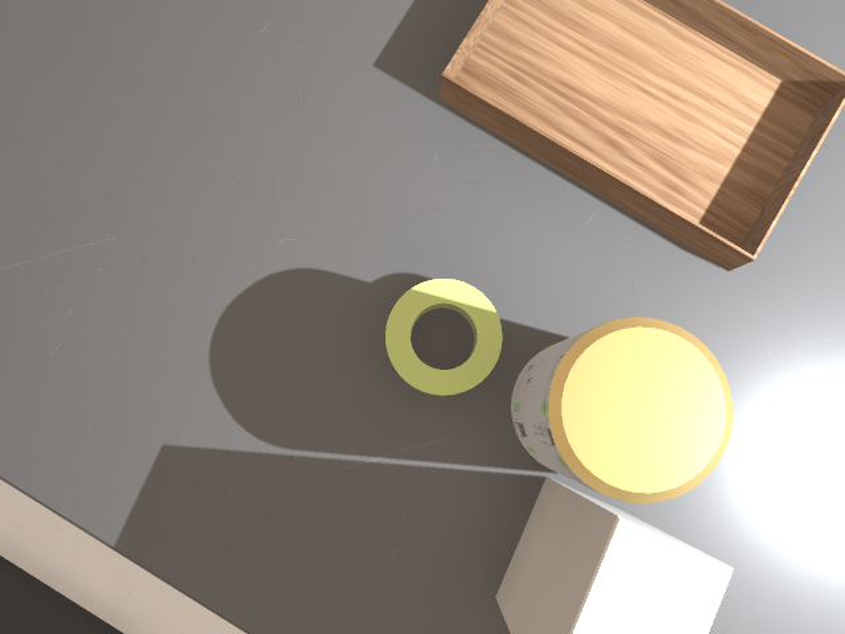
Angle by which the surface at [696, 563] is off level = 1°
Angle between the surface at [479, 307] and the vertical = 90°
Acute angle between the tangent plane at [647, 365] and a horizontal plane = 0°
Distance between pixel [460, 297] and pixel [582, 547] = 0.146m
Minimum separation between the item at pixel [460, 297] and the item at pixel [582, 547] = 0.057m
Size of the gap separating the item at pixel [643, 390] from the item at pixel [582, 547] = 0.004m
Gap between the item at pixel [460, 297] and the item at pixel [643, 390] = 0.014m
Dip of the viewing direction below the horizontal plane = 84°
